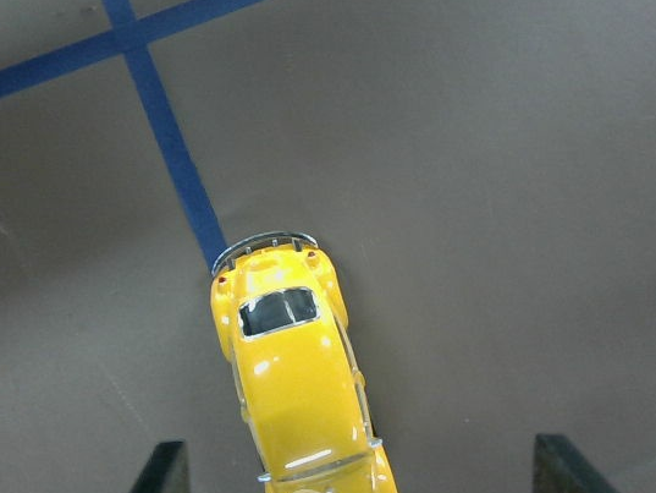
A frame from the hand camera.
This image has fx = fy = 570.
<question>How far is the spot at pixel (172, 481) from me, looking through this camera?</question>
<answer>12.9 centimeters</answer>
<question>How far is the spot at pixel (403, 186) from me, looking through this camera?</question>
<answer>23.0 centimeters</answer>
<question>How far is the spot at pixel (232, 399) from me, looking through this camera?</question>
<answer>22.4 centimeters</answer>
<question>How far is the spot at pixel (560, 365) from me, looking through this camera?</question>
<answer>23.4 centimeters</answer>
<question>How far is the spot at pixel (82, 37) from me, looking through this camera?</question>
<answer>22.1 centimeters</answer>
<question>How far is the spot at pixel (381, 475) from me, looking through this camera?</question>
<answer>20.0 centimeters</answer>
